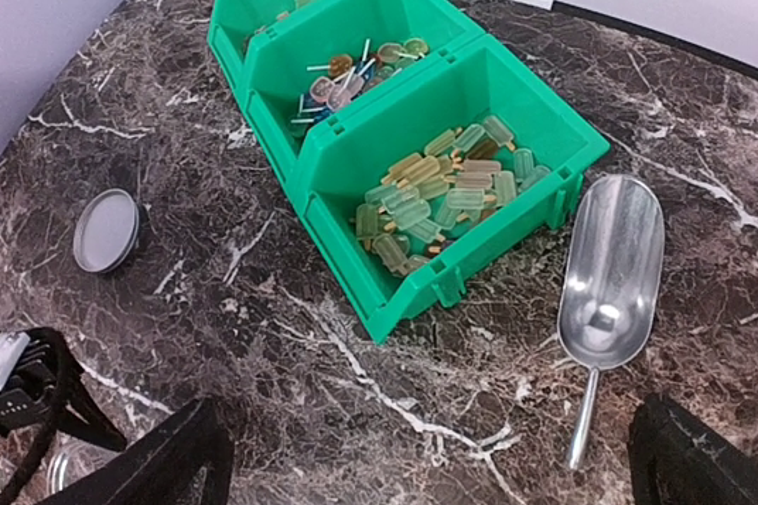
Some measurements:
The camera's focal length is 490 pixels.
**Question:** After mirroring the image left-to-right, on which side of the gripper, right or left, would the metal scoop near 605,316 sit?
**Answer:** left

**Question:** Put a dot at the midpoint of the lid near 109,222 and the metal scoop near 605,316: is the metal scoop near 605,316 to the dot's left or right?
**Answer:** right

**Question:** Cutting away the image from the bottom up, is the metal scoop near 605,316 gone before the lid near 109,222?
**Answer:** yes

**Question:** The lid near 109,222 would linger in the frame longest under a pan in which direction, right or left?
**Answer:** left

